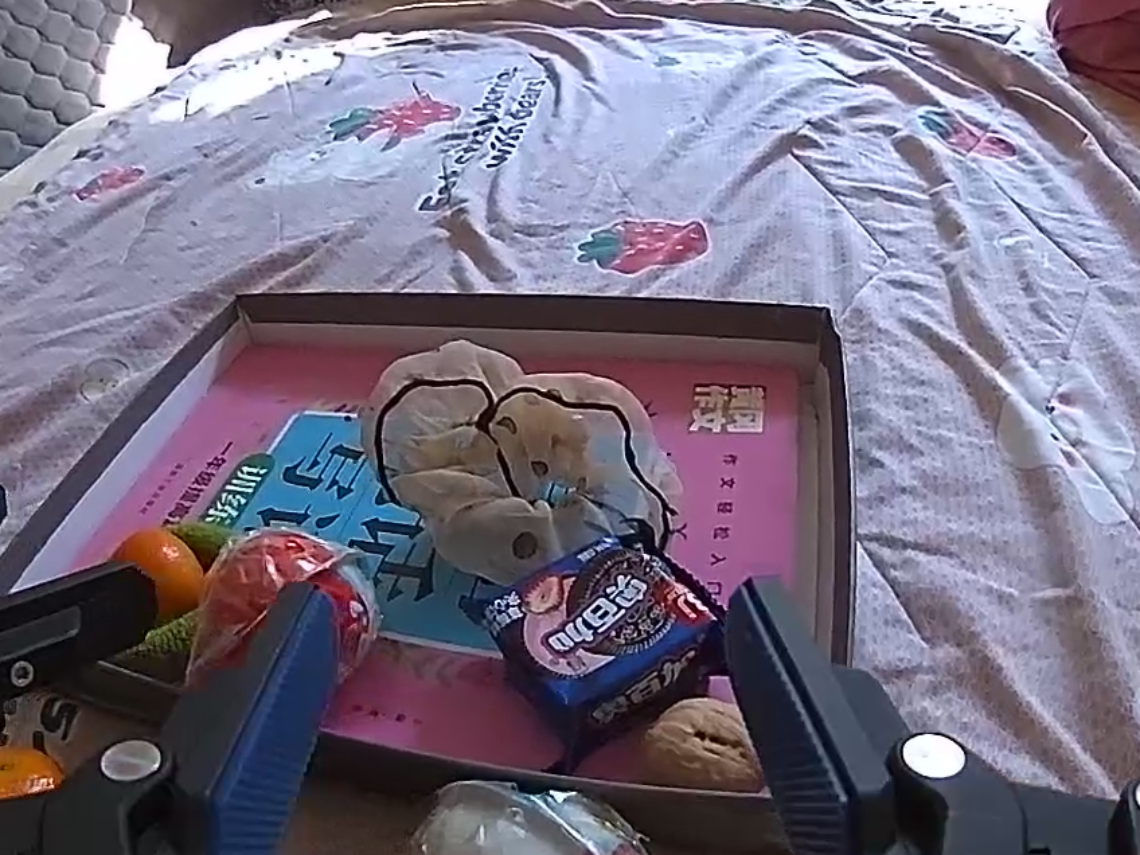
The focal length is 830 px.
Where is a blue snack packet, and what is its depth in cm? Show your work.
Location: (601, 633)
Edges: (518, 690), (698, 588)
Size in pixels = √((698 - 518)² + (690 - 588)²) = 207 px
True size ≈ 5.9 cm
Distance from the camera = focal length · true size / size in pixels = 830 · 5.9 / 207 = 23.7 cm
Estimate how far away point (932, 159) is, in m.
0.488
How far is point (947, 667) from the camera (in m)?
0.226
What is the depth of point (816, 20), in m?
0.735
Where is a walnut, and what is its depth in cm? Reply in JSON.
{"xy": [698, 744], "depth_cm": 19.0}
